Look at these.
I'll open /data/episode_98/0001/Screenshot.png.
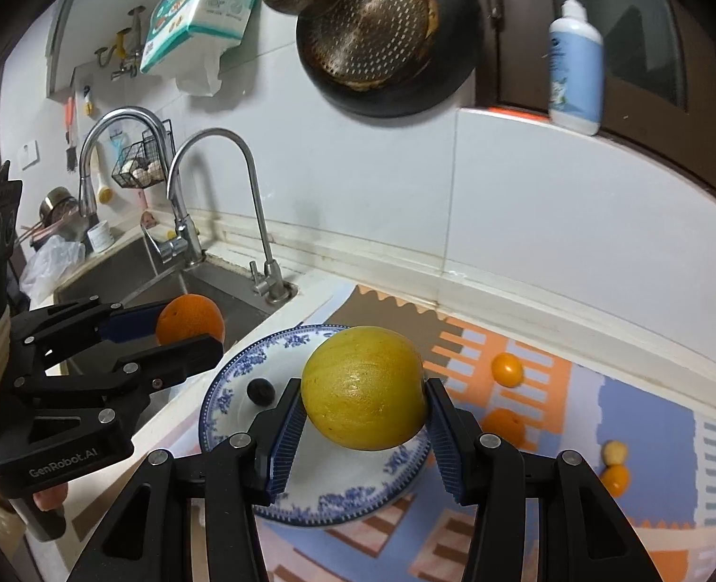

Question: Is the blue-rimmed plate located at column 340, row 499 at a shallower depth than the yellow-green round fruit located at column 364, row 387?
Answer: nope

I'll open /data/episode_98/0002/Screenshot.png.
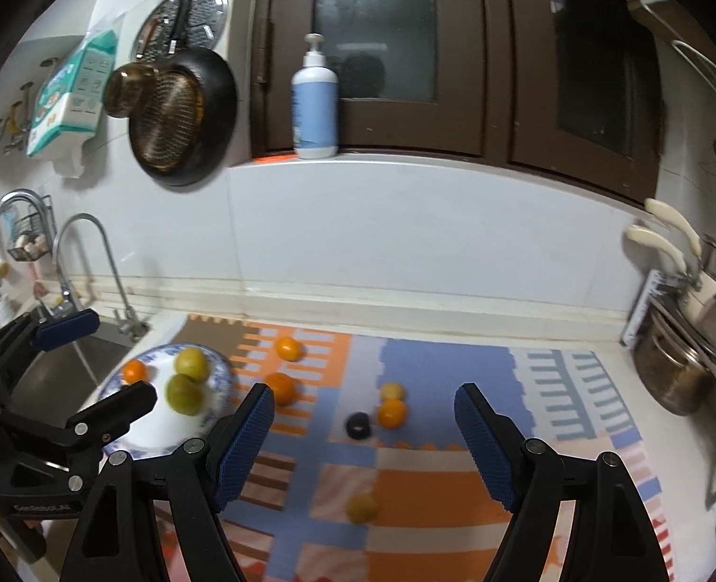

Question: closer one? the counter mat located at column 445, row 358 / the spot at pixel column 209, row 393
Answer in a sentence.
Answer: It looks like the spot at pixel column 209, row 393 is nearer.

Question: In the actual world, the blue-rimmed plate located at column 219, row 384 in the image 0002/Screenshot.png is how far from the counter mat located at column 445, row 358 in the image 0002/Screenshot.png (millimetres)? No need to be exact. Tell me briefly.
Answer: Roughly 304 millimeters.

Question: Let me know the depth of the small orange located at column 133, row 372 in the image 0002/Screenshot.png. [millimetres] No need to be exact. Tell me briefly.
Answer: Roughly 299 millimeters.

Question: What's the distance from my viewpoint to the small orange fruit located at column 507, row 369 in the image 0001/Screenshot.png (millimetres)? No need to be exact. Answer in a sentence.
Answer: It's roughly 252 millimeters from the lens.

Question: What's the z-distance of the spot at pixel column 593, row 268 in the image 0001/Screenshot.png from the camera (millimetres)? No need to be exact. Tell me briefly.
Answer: Around 245 millimeters.

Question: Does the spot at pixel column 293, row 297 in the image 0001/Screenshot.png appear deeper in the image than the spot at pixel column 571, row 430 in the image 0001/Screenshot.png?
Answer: yep

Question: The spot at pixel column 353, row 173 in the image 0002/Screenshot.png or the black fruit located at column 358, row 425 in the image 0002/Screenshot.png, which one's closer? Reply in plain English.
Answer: the black fruit located at column 358, row 425 in the image 0002/Screenshot.png

